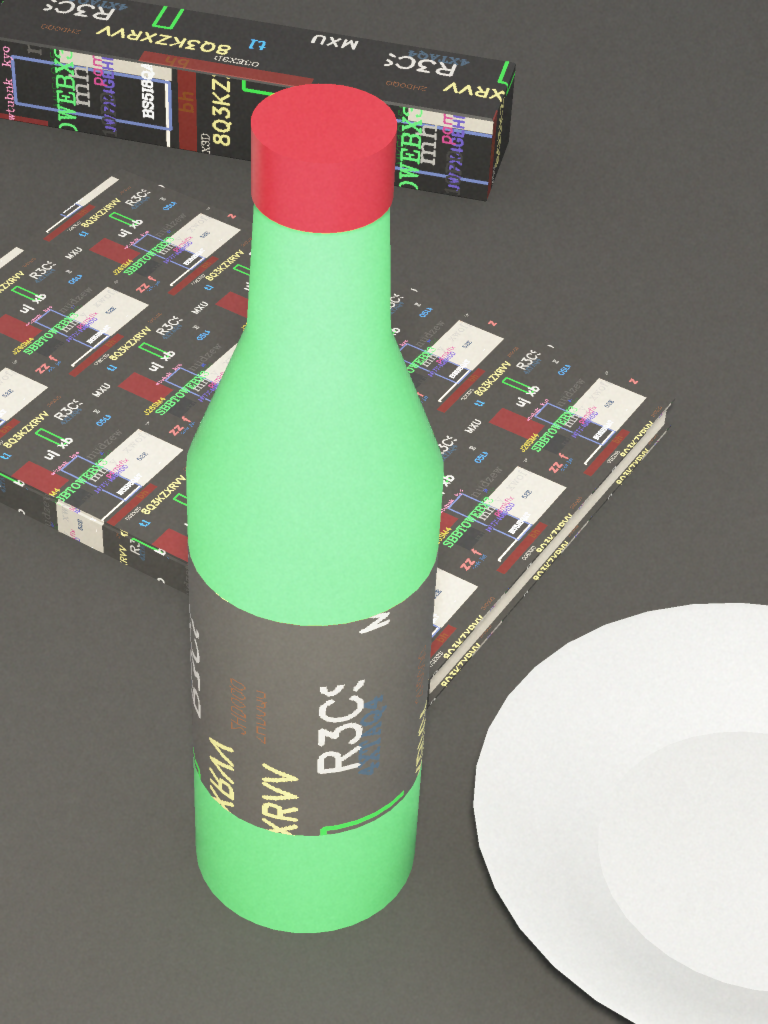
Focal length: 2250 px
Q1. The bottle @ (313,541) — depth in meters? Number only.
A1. 0.501

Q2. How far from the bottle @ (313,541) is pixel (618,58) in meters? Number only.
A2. 0.485

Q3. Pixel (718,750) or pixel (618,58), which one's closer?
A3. pixel (718,750)

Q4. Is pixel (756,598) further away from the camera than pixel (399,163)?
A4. No

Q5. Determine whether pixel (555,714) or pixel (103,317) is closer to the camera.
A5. pixel (555,714)

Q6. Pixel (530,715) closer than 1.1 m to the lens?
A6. Yes

